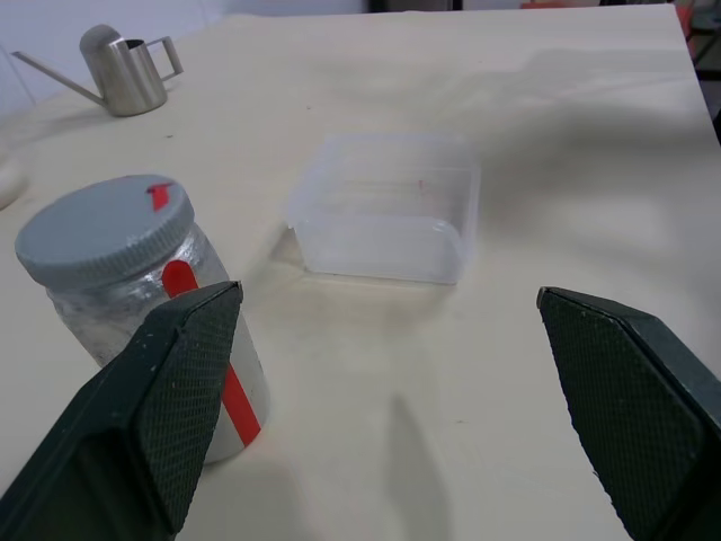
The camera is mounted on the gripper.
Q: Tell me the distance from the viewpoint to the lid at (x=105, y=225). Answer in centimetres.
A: 13.4 centimetres
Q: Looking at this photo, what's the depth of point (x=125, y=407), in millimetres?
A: 58 millimetres
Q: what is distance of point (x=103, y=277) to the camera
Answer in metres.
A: 0.127 metres
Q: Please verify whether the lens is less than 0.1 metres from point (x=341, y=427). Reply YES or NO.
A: NO
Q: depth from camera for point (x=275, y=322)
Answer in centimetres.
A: 23.9 centimetres
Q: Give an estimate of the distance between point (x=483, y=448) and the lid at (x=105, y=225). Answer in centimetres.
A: 15.6 centimetres
